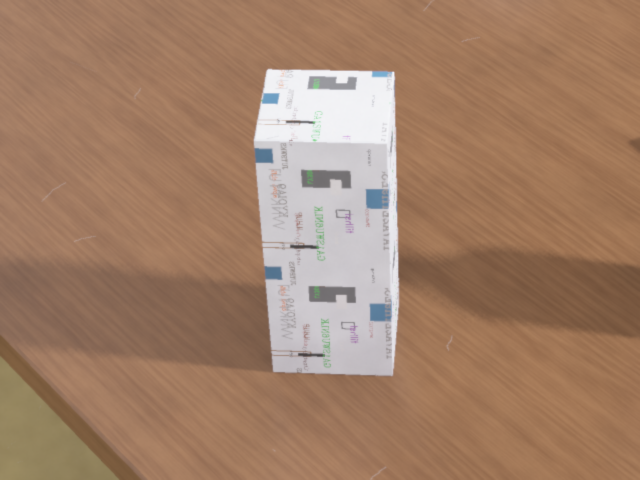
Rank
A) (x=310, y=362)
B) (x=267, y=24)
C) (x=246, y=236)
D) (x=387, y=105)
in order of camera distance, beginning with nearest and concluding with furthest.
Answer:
(x=387, y=105), (x=310, y=362), (x=246, y=236), (x=267, y=24)

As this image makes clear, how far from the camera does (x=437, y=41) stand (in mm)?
1446

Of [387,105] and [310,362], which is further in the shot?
[310,362]

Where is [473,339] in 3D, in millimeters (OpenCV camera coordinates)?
(100, 65, 1192)

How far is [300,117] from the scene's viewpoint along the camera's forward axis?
1066 mm

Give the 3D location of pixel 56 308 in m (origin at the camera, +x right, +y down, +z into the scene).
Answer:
(-0.177, 0.046, 1.231)

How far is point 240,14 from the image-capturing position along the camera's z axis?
1.486m

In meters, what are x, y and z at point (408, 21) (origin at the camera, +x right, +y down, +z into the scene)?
(0.071, -0.175, 1.468)

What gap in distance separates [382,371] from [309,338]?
2.09 inches

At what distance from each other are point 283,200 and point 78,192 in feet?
0.943

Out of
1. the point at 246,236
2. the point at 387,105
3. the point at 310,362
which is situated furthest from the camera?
the point at 246,236

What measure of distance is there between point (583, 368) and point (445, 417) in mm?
98

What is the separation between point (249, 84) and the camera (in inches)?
55.65

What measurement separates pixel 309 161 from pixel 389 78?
3.01 inches

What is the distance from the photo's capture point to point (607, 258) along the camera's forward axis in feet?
4.086

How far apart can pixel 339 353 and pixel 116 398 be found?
0.145m

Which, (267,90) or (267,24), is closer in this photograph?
(267,90)

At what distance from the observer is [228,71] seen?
1.428m

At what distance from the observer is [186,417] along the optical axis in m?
1.150

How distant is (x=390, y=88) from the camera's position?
1.083m

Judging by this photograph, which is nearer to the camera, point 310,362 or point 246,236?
point 310,362

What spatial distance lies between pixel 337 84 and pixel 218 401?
8.68 inches

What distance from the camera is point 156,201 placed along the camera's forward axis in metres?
1.312
